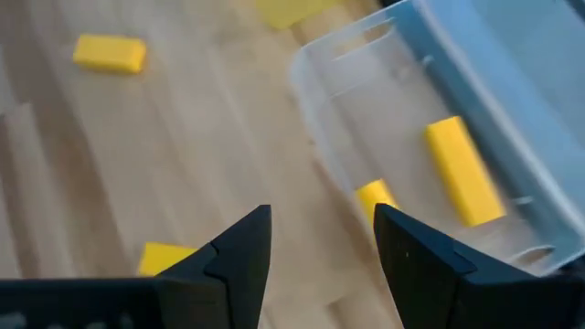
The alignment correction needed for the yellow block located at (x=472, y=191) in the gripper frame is 131 mm right and 49 mm down.
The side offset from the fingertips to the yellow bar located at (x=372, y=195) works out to 47 mm right.
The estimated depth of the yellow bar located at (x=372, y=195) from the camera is 230 mm.
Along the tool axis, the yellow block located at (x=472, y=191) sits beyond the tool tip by 122 mm.
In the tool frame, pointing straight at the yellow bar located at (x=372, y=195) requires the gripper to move down.
